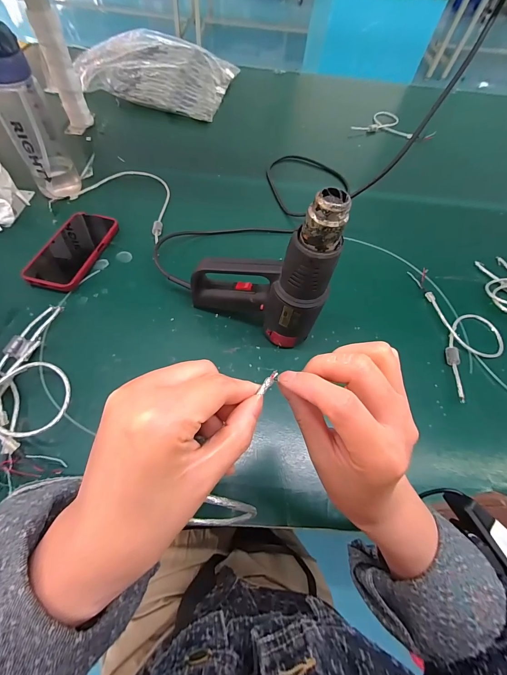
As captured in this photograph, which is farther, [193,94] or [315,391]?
[193,94]

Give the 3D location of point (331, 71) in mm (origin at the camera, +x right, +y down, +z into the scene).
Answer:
(400, -1380, 1428)

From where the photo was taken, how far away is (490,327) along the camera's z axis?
1.592ft

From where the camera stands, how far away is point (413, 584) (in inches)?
8.89

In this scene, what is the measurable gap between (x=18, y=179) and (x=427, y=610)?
38.16 inches

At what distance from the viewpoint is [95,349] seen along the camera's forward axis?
40.1 cm

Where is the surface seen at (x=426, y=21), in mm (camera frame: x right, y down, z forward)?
(762, -1402, 1215)

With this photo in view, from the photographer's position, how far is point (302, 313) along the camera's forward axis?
358 millimetres

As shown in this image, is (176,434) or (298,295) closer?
(176,434)

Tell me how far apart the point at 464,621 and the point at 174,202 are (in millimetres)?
715

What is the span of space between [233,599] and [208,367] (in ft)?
1.22

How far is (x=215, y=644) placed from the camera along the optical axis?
0.787 feet

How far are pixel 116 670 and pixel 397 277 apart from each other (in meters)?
0.69

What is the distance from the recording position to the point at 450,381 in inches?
16.93

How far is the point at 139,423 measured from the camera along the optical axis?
127 millimetres

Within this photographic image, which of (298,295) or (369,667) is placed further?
(298,295)

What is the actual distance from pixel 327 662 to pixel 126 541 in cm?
19.4

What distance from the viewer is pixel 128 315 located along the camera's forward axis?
0.43 m

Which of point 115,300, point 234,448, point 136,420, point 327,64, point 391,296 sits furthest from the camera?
point 327,64

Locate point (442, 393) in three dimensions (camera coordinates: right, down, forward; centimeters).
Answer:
(26.1, 7.5, 42.4)

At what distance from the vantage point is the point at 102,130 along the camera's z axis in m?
0.65

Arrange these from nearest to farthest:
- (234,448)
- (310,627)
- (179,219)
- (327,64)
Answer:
(234,448)
(310,627)
(179,219)
(327,64)

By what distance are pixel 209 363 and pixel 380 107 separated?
3.250ft
